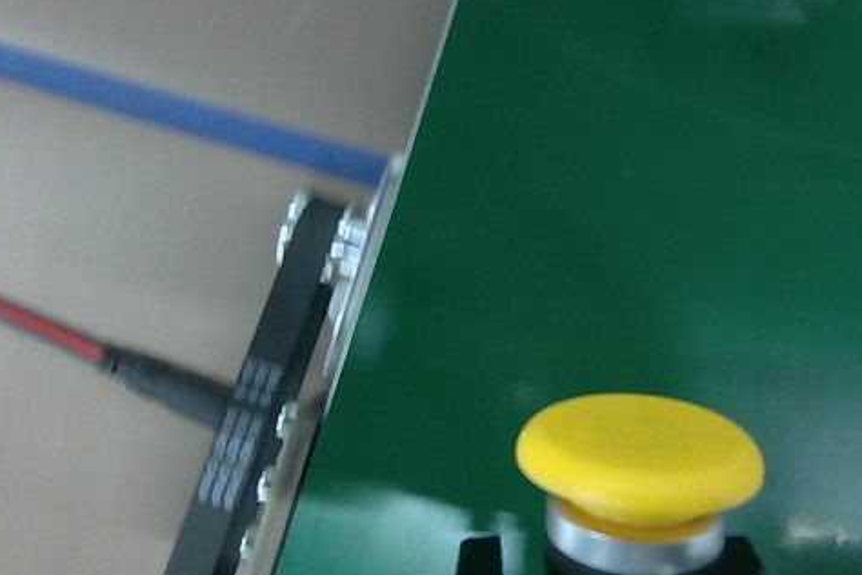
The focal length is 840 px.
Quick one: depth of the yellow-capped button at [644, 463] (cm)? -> ~11.4 cm
